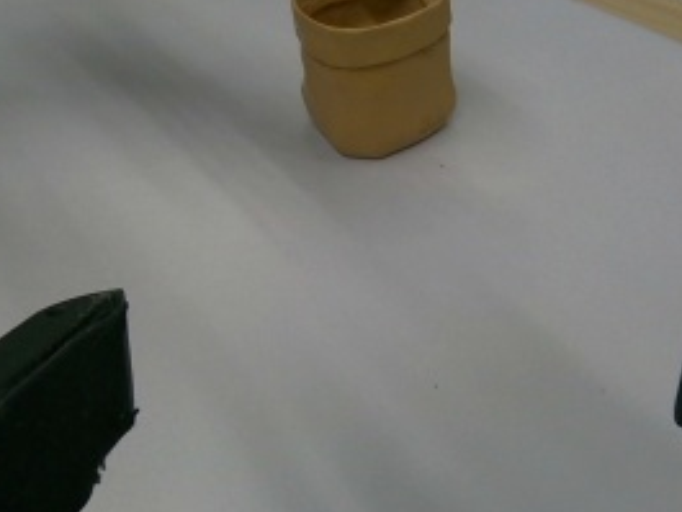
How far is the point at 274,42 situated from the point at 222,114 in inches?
3.14

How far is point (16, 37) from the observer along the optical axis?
423 mm

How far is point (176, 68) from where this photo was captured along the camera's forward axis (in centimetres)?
37.8

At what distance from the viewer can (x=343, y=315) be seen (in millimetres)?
248

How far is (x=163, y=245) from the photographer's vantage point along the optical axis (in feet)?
0.925

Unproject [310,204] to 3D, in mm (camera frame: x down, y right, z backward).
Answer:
(-27, -16, -291)

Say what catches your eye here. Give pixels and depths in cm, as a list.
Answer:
- tan pot (374, 65): 26.3 cm

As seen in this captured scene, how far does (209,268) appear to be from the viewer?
0.886ft

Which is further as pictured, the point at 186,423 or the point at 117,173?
the point at 117,173

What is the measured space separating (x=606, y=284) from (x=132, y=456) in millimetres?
211

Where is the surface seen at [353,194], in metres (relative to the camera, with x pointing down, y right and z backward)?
(-0.032, 0.007, -0.292)

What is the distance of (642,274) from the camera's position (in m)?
0.248

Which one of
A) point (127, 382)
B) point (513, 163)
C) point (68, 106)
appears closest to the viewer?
point (127, 382)

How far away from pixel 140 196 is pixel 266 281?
9.6 cm

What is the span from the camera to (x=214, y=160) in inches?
12.49

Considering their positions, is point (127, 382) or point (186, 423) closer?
point (127, 382)

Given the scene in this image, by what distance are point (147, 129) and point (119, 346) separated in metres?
0.284

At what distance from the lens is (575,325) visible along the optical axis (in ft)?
0.770
